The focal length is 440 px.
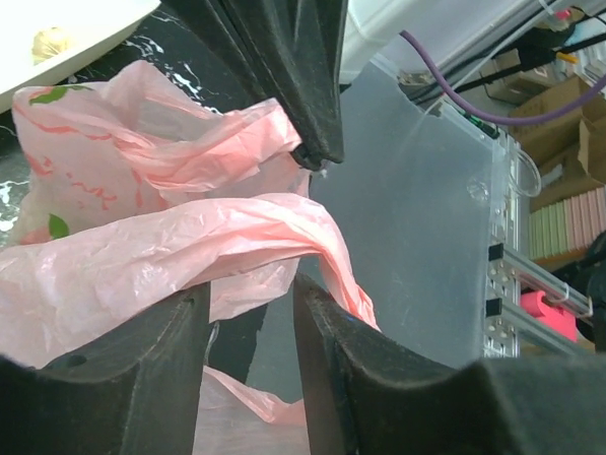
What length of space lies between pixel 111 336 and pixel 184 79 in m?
0.552

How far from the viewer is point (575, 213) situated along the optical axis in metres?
2.255

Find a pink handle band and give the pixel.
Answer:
[170, 235]

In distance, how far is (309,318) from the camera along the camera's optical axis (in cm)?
10.9

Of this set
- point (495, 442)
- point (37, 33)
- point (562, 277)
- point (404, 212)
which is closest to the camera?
point (495, 442)

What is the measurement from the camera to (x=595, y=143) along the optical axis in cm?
242.3

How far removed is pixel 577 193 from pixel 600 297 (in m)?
1.262

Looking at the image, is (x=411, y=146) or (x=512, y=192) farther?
(x=512, y=192)

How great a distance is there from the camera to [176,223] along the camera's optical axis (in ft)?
0.394

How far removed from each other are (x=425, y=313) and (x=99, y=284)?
2.062ft

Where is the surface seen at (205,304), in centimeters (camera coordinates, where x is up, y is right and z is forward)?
(-2.4, -3.1, 13.6)

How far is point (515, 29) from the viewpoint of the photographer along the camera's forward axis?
0.725 m

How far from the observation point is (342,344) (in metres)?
0.085

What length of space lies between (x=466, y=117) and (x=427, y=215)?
0.296m

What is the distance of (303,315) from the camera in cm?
12.2

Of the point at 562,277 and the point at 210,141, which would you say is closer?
the point at 210,141

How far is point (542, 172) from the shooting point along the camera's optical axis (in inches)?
101.28

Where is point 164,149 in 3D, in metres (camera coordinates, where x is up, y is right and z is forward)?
(0.027, -0.048, 0.148)
